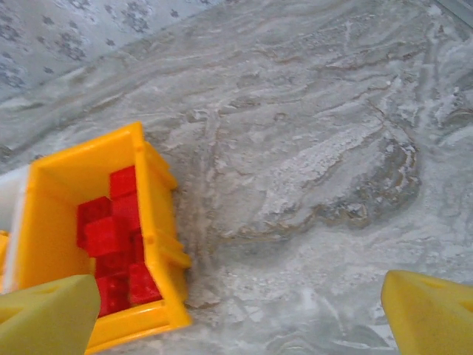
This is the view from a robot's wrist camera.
What's the horizontal offset of the small red plastic brick at (x=143, y=290) from the tool tip in this view (cm)? Tell me briefly.
=> My estimate is 7.7 centimetres to the left.
What's the remaining forward stroke to the small red plastic brick at (x=143, y=290) (cm)? Tell me briefly.
=> 10.4 centimetres forward.
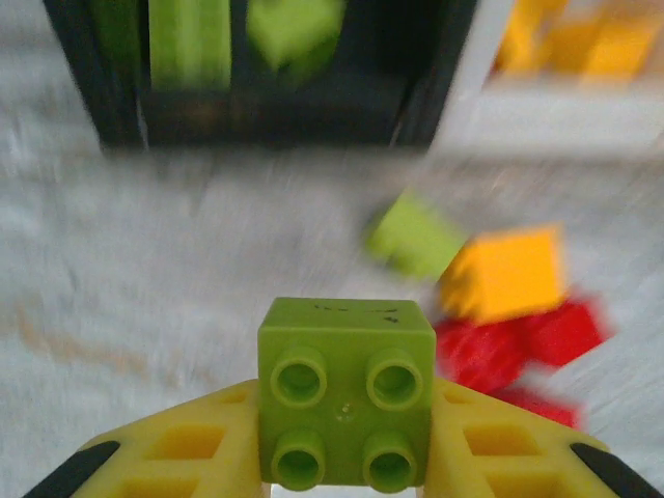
What's the horizontal offset of the orange-yellow brick at (x=505, y=275) from the tool tip in this view (cm)? Tell me briefly.
=> My estimate is 6.6 centimetres to the right.
What's the remaining forward stroke to the orange-yellow brick at (x=505, y=275) (cm)? Tell me briefly.
=> 7.5 centimetres forward.
